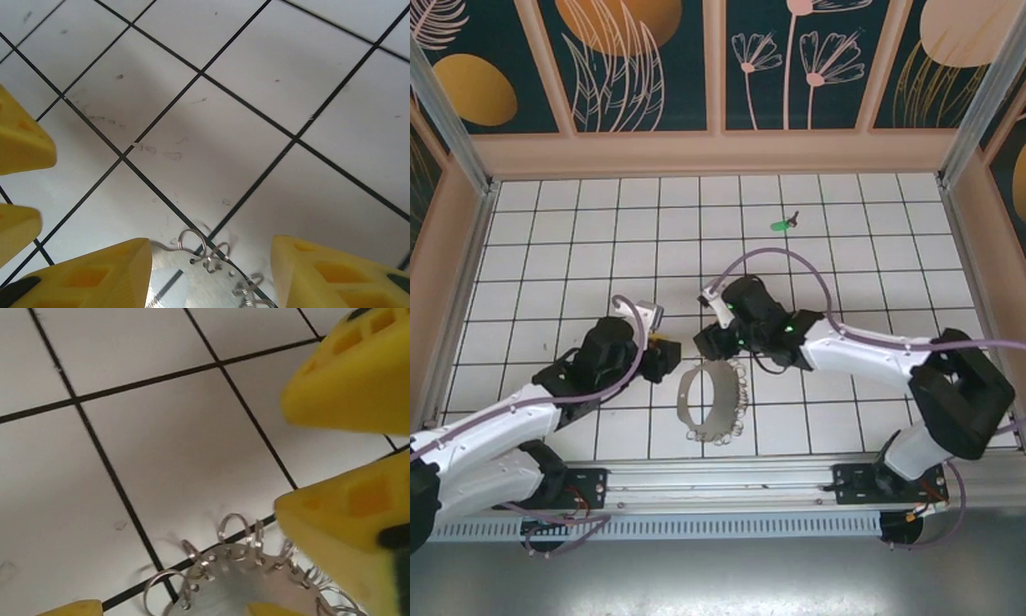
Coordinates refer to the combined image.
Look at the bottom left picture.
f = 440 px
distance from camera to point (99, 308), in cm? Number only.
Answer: 25.9
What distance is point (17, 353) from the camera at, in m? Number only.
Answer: 0.222
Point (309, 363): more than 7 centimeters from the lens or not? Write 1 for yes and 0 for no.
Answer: 1
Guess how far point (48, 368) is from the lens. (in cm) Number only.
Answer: 22.7
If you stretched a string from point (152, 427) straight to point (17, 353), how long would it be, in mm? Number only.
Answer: 81
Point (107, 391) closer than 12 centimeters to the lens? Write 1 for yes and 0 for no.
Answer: 0
